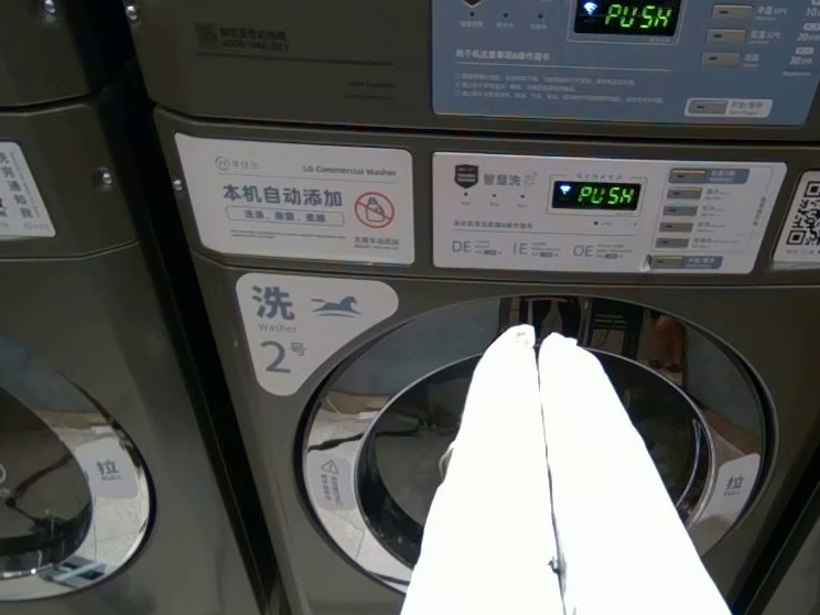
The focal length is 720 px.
### If you measured the label at pixel (290, 200) with a tape, what would you get along its longest side? No need to be exact.
Best guess, 19 centimeters.

